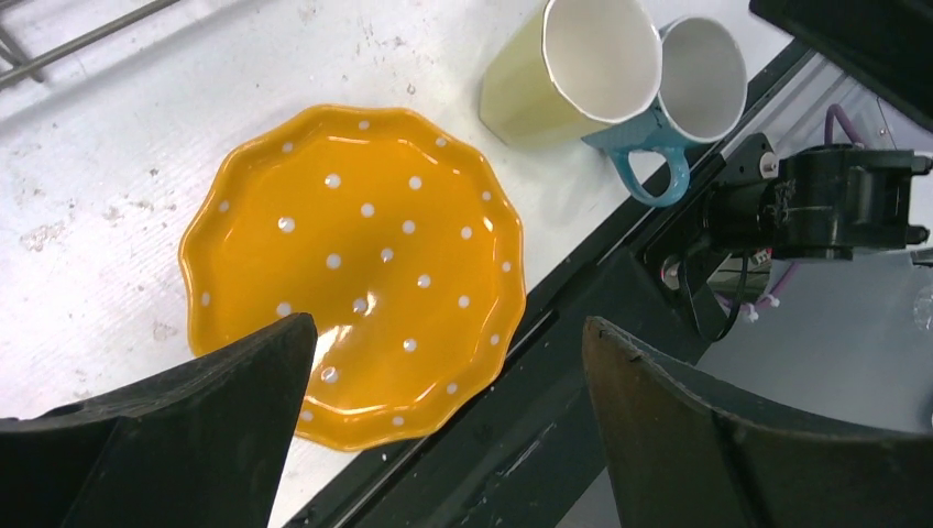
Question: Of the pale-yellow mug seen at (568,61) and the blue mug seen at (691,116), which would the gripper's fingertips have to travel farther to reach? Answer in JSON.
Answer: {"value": "blue mug"}

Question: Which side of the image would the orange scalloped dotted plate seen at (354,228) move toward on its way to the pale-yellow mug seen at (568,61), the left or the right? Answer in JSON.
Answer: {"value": "right"}

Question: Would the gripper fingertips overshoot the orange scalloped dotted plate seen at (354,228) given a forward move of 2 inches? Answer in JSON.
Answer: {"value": false}

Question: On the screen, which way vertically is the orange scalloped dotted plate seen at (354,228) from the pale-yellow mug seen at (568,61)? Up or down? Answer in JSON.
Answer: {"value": "down"}

